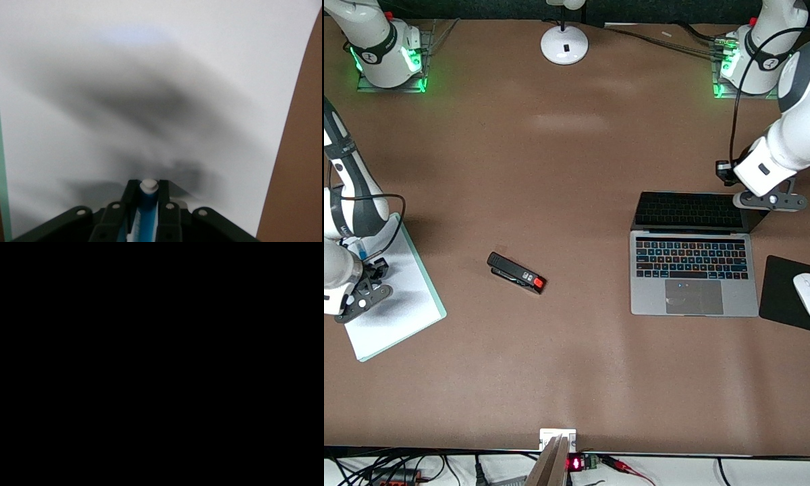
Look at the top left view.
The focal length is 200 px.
[request] How far is pixel (107, 185) from where the picture was taken? Use inches. Number only.
[reply] 6.2
[request] How far is the blue marker at (147, 212) from where the picture was taken? Use inches. Number only.
[reply] 6.0
[request] How far is pixel (81, 184) from where the picture was taken? Use inches. Number only.
[reply] 6.1
[request] How far is pixel (248, 175) from where the picture was taken? Use inches. Number only.
[reply] 6.2
[request] How far is pixel (101, 180) from where the picture was taken? Use inches. Number only.
[reply] 6.1
